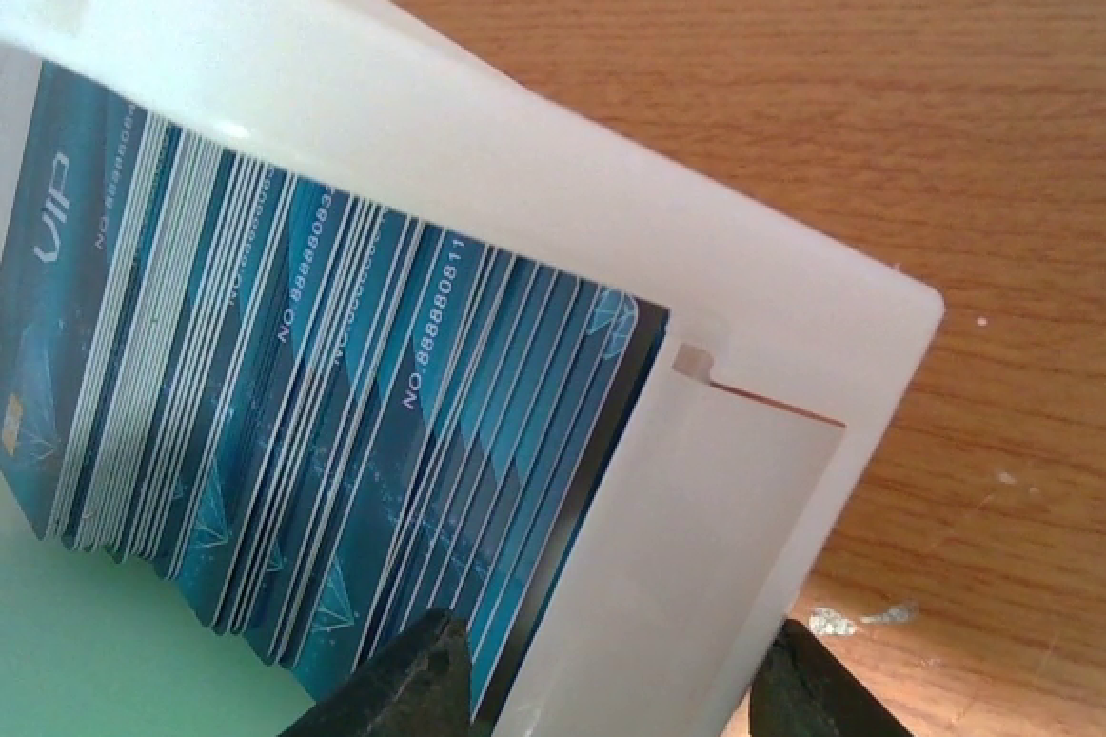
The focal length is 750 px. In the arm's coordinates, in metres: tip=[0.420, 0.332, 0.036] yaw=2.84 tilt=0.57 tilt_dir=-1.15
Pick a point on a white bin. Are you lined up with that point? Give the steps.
White bin: pixel (705, 511)
Going straight down, the gripper lands at: (620, 646)
Offset right in the image ≈ 0.014 m
Offset up in the image ≈ 0.020 m
Image right, in the arm's axes = (cos(yaw), sin(yaw)) = (cos(2.84), sin(2.84)) = (-0.955, 0.297)
Image up, in the arm's axes = (-sin(yaw), cos(yaw)) = (-0.297, -0.955)
Move = offset right × image right + offset up × image up = 0.014 × (-0.955, 0.297) + 0.020 × (-0.297, -0.955) = (-0.019, -0.015) m
Goal = tip + move = (0.420, 0.332) + (-0.019, -0.015) = (0.401, 0.317) m
Distance to move = √((-0.019)² + (-0.015)²) = 0.024 m
Lined up (within 0.02 m)? 0.024 ≥ 0.02, so no
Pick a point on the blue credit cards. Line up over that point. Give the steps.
Blue credit cards: pixel (286, 416)
Going straight down, the gripper lands at: (620, 646)
Offset right in the image ≈ -0.060 m
Offset up in the image ≈ 0.027 m
Image right, in the arm's axes = (cos(yaw), sin(yaw)) = (cos(2.84), sin(2.84)) = (-0.955, 0.297)
Image up, in the arm's axes = (-sin(yaw), cos(yaw)) = (-0.297, -0.955)
Move = offset right × image right + offset up × image up = -0.060 × (-0.955, 0.297) + 0.027 × (-0.297, -0.955) = (0.049, -0.044) m
Goal = tip + move = (0.420, 0.332) + (0.049, -0.044) = (0.469, 0.288) m
Distance to move = √(0.049² + (-0.044)²) = 0.066 m
Lined up before moving (within 0.02 m)? 0.066 ≥ 0.02, so no
